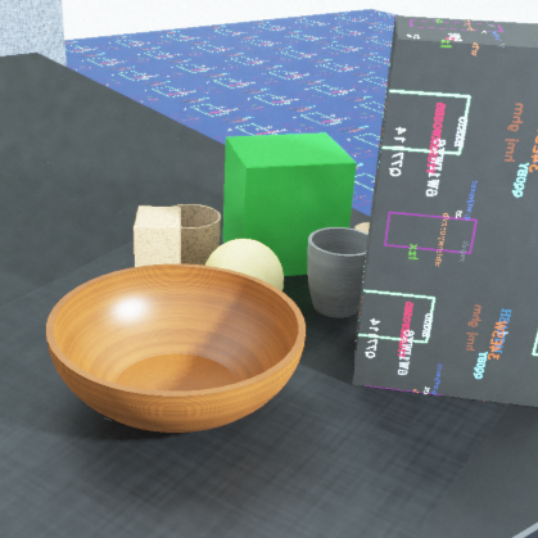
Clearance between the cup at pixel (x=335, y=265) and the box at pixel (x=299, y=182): 3 cm
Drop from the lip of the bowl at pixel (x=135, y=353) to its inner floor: 5 cm
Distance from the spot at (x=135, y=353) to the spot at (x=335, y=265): 15 cm
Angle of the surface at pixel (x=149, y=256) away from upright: 0°
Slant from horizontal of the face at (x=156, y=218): 0°
